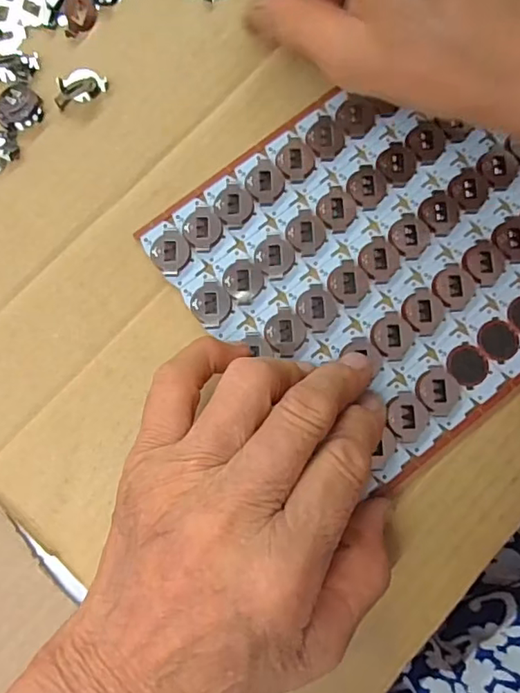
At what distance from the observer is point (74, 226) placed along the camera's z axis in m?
0.246

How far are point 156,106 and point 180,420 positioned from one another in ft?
0.512

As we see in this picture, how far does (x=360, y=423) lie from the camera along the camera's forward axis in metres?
0.211

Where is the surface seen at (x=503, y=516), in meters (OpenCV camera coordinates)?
(0.103, 0.072, 0.244)

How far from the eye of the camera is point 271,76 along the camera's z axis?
0.263 m

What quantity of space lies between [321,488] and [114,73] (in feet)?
0.703

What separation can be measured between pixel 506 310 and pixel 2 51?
266mm

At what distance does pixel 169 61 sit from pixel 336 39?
94mm

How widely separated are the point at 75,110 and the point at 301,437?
0.190 meters

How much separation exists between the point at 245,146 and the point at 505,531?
0.205 meters

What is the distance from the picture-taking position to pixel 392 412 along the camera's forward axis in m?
0.240

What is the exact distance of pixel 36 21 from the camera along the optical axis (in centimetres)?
25.9

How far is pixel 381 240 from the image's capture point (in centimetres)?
25.0

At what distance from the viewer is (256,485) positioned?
0.581 feet

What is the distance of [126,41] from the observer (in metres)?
0.262

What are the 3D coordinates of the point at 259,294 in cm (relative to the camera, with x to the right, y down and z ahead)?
(0.0, -2.3, 24.6)

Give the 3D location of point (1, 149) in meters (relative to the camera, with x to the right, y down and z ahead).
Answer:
(-0.121, -0.092, 0.248)

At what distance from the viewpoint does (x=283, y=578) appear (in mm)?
164
